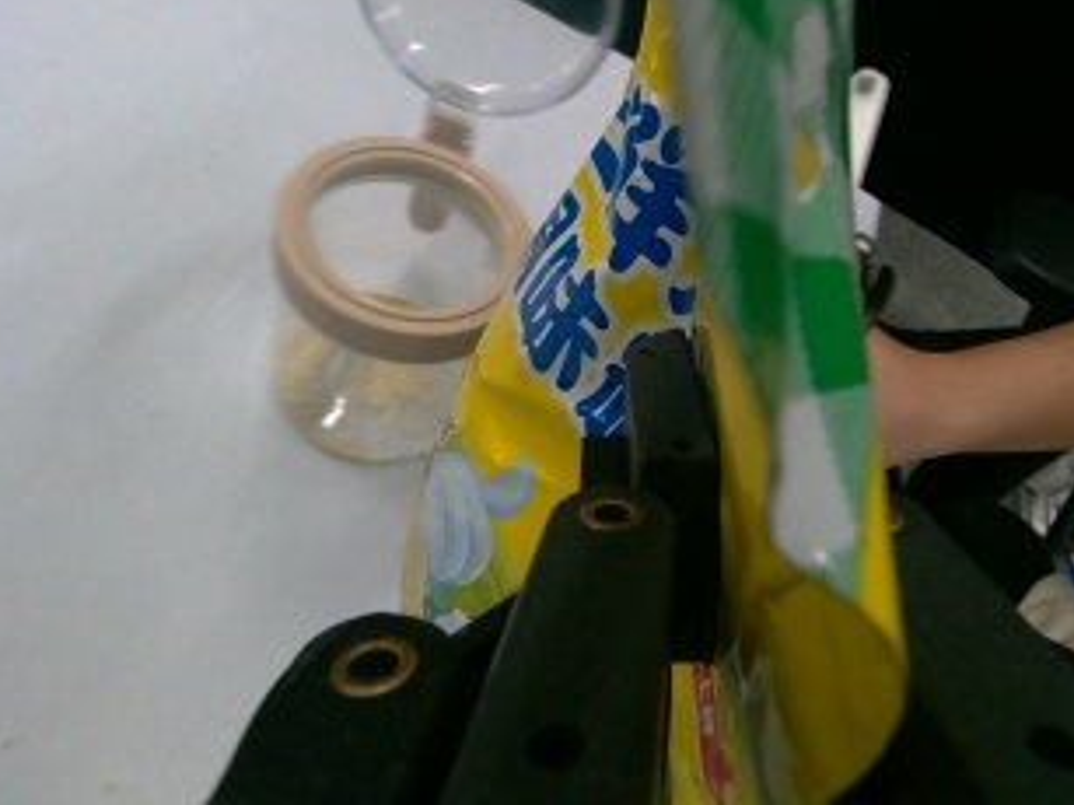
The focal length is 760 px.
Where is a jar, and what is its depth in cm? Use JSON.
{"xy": [400, 222], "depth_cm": 27.0}
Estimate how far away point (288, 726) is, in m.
0.054
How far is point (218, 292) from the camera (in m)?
0.303
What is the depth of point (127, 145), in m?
0.321
